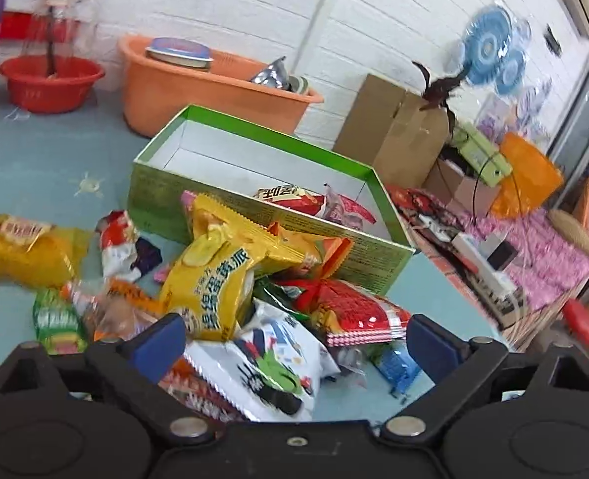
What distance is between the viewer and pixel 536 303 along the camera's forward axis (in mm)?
759

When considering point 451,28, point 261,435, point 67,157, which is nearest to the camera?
point 261,435

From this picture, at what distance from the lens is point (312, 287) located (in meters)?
0.291

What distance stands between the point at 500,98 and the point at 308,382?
1437 millimetres

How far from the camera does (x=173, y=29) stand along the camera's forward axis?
58.5cm

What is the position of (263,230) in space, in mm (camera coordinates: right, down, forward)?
(-23, -6, 269)

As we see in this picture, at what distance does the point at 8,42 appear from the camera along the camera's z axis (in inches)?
16.12

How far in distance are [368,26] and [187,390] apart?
34.21 inches

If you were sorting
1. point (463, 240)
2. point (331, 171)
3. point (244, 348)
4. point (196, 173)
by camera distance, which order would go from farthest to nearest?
1. point (463, 240)
2. point (331, 171)
3. point (196, 173)
4. point (244, 348)

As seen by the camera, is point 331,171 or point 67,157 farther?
point 331,171

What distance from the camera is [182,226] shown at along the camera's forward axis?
12.70 inches

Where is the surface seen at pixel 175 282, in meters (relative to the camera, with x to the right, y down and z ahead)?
(-0.079, 0.029, 0.237)

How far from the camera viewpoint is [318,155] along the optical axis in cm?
50.0

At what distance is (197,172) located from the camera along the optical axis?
45.3 centimetres

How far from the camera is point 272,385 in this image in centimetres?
18.2

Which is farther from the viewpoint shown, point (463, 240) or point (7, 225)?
point (463, 240)

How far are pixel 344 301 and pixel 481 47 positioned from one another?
1147 mm

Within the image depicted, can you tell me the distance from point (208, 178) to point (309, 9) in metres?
0.495

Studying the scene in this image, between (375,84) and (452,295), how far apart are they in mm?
611

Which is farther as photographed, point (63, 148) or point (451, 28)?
point (451, 28)

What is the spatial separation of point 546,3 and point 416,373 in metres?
1.536

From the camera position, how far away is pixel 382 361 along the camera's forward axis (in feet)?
0.960

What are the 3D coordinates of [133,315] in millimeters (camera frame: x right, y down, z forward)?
(-84, 40, 178)
